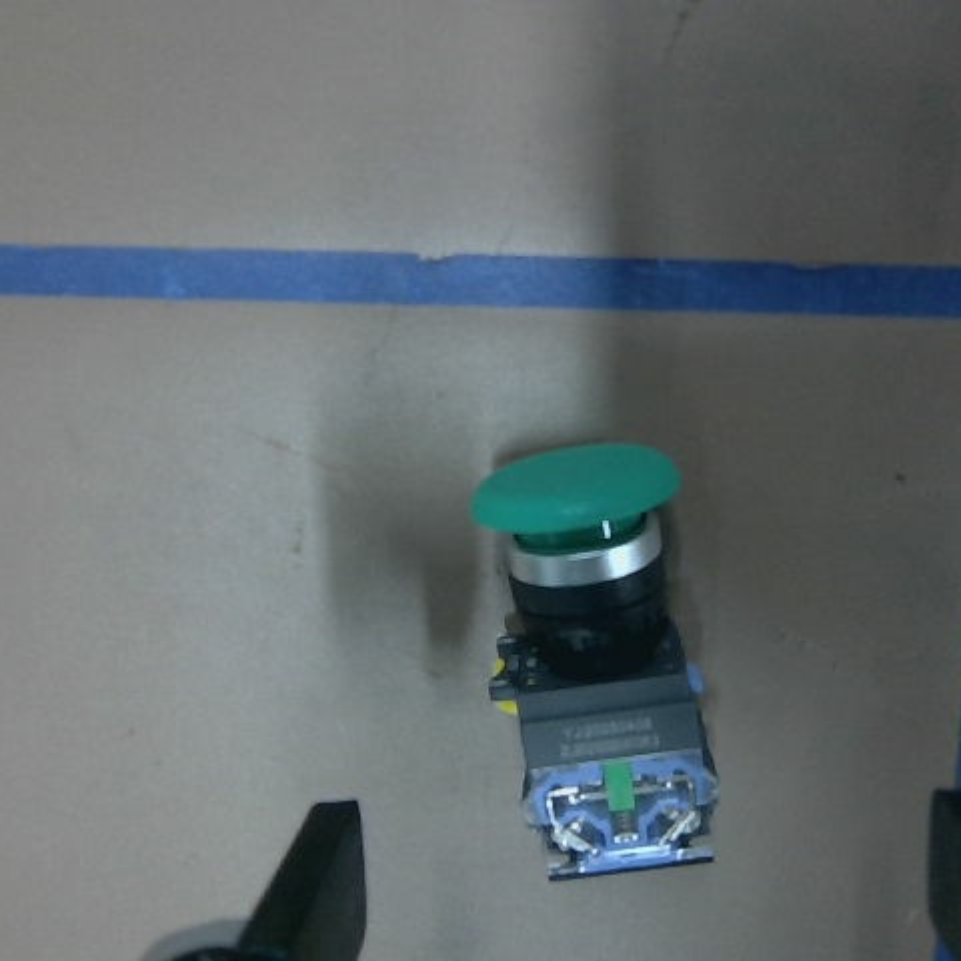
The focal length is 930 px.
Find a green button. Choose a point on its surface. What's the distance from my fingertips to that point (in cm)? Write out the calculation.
Where the fingertips would meet: pixel (638, 817), depth ≈ 16.0 cm
Green button: pixel (593, 489), depth ≈ 16.3 cm
Forward = object depth − fingertip depth = 16.3 − 16.0 = 0.3 cm
Right of the fingertips ≈ -0.8 cm
Down from the fingertips ≈ -5.7 cm
Distance = √(forward² + right² + down²) = √(0.3² + (-0.8)² + (-5.7)²) = 5.8 cm
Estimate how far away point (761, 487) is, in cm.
18.9
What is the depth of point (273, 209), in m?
0.179
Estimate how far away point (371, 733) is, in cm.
20.2
